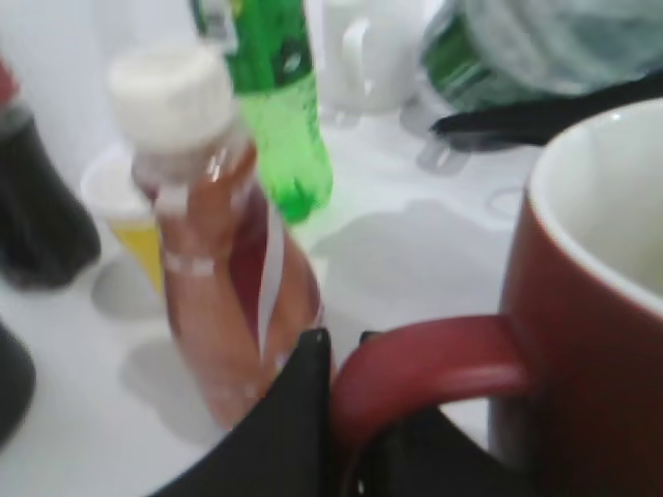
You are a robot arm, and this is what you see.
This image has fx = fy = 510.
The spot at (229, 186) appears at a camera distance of 14.5 centimetres.
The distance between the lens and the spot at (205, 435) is 22.8 centimetres.
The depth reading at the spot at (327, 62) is 42.6 centimetres.
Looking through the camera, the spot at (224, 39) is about 26.1 centimetres away.
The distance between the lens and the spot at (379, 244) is 31.0 centimetres.
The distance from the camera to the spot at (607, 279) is 6.3 centimetres.
